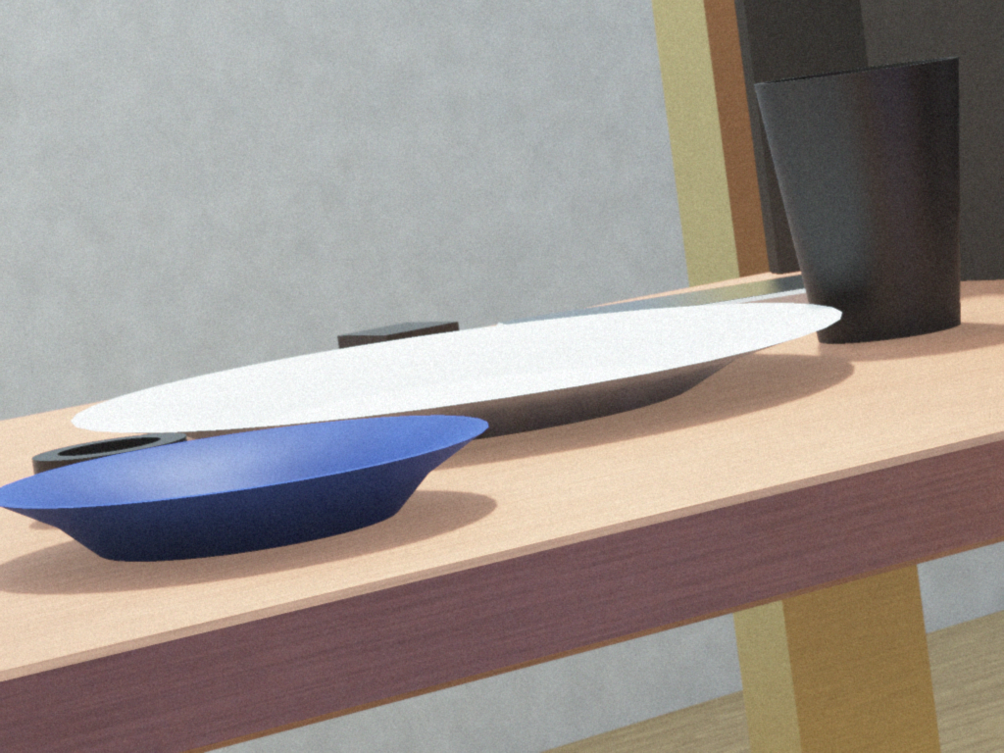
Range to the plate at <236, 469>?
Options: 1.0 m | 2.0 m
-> 1.0 m
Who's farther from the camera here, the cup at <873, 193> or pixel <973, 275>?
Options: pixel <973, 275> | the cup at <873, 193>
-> pixel <973, 275>
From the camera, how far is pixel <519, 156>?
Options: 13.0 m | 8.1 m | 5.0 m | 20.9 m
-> 5.0 m
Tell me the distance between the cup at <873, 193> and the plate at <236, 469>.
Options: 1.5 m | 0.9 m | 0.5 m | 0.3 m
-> 0.3 m
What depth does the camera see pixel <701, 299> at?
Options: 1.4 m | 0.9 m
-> 1.4 m
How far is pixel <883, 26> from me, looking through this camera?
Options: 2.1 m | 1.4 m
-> 1.4 m
